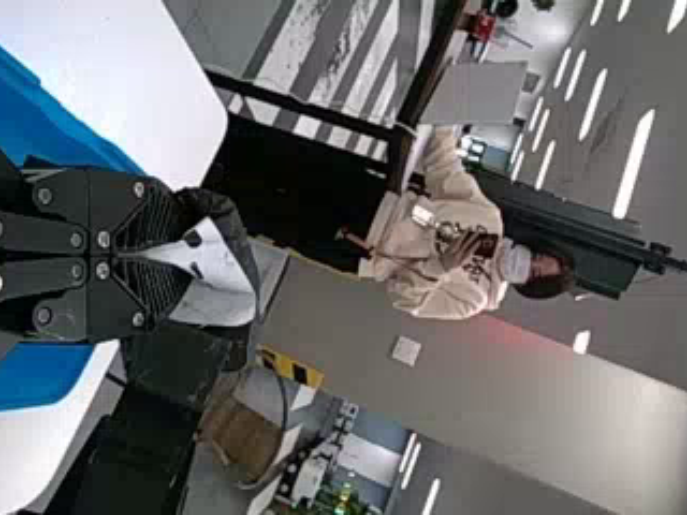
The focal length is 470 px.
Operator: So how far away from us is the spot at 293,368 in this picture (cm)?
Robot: About 250.2 cm.
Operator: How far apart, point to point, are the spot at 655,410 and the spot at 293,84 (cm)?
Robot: About 258.4 cm.
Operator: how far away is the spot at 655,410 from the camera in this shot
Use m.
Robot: About 2.193 m.
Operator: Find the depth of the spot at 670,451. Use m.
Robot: About 2.151 m.
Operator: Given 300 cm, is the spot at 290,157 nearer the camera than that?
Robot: Yes.
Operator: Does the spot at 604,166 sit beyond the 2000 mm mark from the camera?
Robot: Yes.
